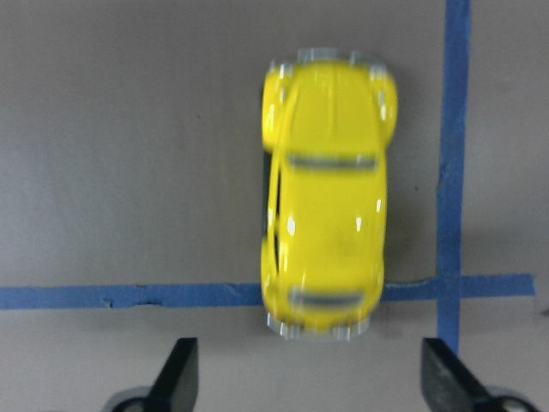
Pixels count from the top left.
Is the gap between the camera and the spot at (438, 112) smaller than 9 in?
=> yes
Estimate the distance from the camera to the spot at (462, 116). Give it in inches.
=> 6.3 in
From the viewpoint of this shot, is the spot at (501, 335) under 11 in away?
=> yes
how far away is the spot at (455, 84) from the camera in this shot
Give it in inches.
=> 6.3 in
Please report the distance between the lens and the spot at (262, 178). Give it in inches.
=> 6.4 in
What is the distance between the camera and the spot at (216, 167), in inches?
=> 6.4 in
